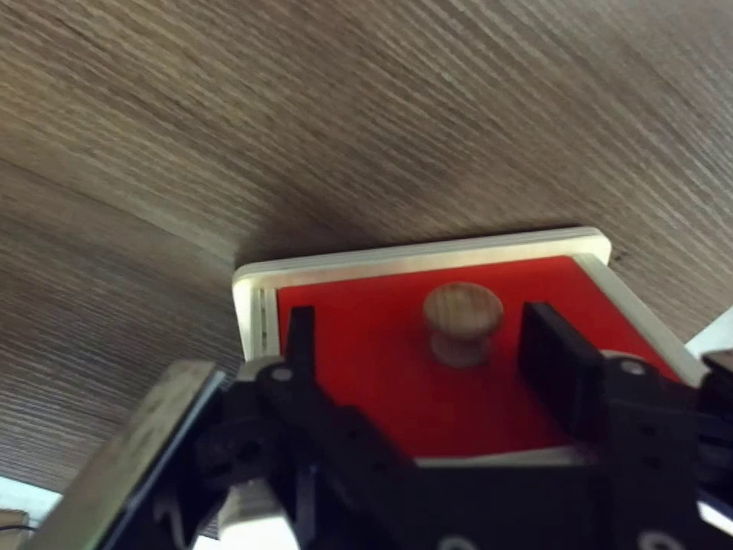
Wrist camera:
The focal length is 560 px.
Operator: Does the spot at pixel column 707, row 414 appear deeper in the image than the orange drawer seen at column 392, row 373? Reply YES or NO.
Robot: NO
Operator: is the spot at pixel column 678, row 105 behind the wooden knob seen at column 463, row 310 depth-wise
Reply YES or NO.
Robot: YES
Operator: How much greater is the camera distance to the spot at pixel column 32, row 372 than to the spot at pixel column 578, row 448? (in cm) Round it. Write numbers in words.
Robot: ten centimetres
